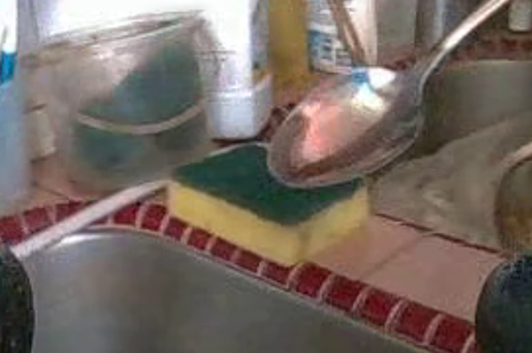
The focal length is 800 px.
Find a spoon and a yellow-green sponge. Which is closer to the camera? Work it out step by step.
Spoon: at (358, 122), depth ≈ 32.2 cm
Yellow-green sponge: at (226, 193), depth ≈ 43.3 cm
Depths: 32.2 < 43.3
Answer: spoon
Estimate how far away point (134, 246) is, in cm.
47.2
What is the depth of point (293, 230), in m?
0.404
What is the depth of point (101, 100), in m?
0.460
